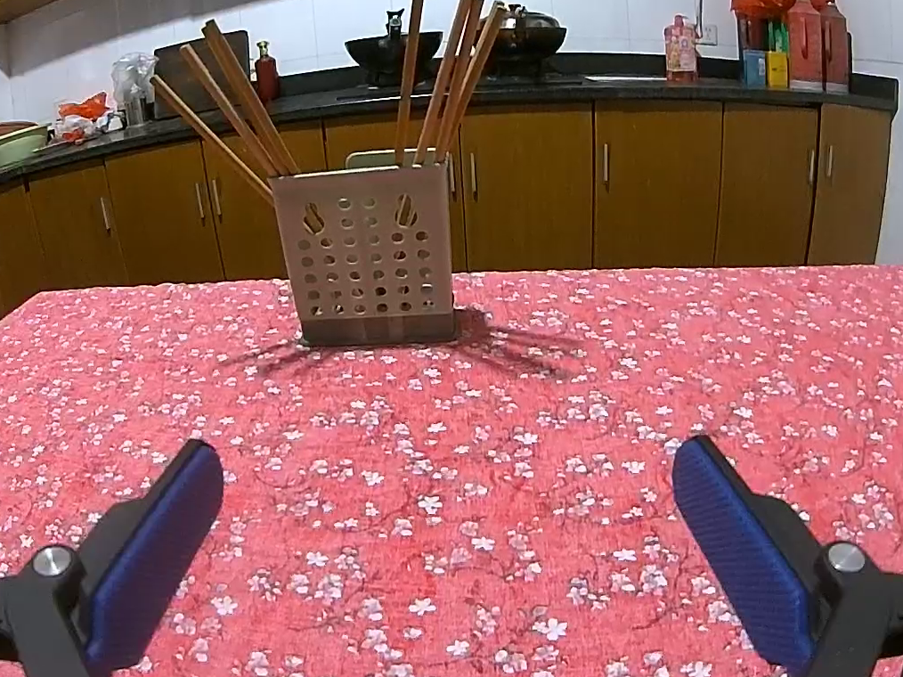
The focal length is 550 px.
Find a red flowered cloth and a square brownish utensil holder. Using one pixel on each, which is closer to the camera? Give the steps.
Red flowered cloth: at (449, 631), depth ≈ 20.2 cm
Square brownish utensil holder: at (364, 240), depth ≈ 40.8 cm
Comparison: 20.2 < 40.8
Closer: red flowered cloth
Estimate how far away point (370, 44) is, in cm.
155.1
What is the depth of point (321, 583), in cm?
22.8
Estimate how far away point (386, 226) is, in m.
0.403
